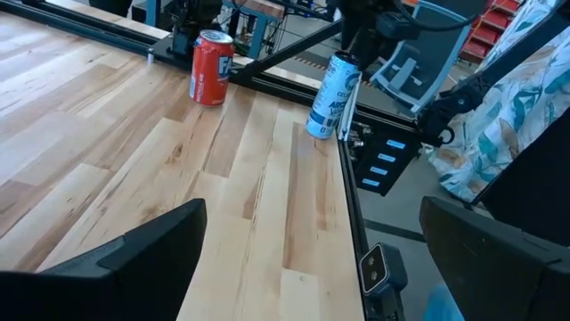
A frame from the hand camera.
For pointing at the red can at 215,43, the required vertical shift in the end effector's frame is up.
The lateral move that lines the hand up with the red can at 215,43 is 13 cm to the left.
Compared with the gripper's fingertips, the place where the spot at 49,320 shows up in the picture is lower.
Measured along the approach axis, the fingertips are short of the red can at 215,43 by 41 cm.
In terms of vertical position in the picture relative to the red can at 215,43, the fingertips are further down.
